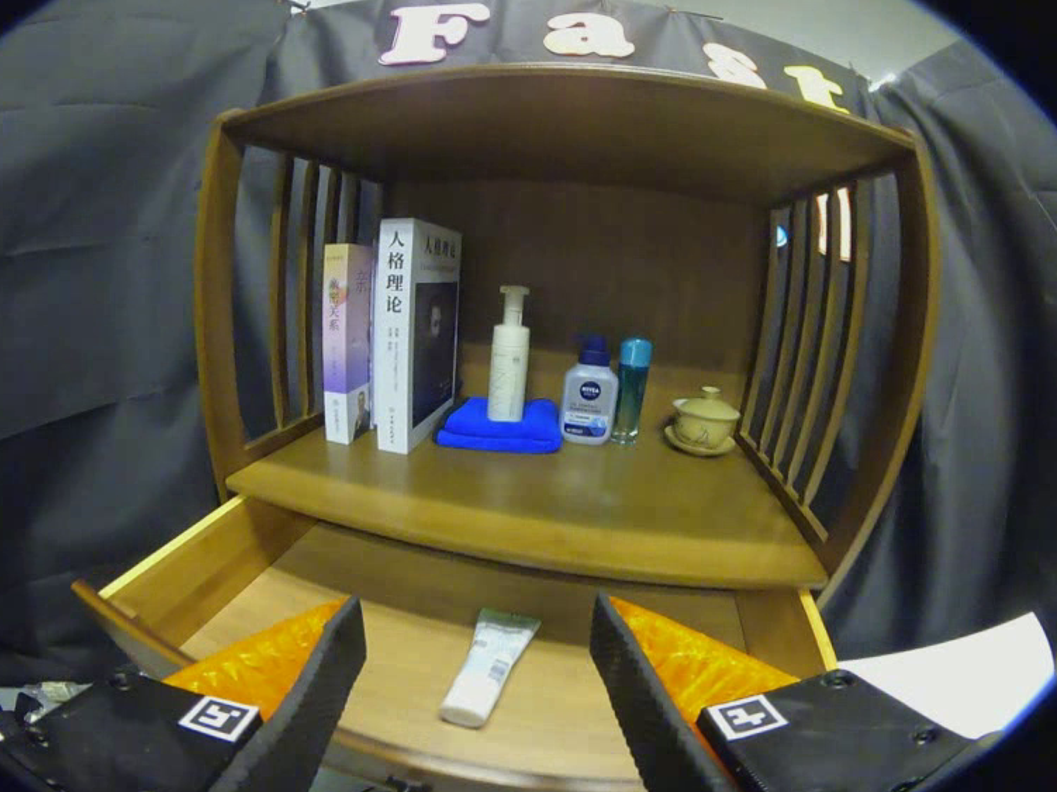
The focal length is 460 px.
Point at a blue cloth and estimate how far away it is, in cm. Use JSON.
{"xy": [472, 431], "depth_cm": 49.6}
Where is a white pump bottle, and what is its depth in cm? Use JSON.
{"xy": [510, 346], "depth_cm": 51.8}
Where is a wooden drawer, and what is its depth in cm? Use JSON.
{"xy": [259, 561], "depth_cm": 40.8}
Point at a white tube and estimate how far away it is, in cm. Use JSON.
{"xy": [466, 698], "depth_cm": 27.3}
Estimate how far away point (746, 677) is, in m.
0.082
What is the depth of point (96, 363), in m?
0.682
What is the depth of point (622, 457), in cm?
49.4
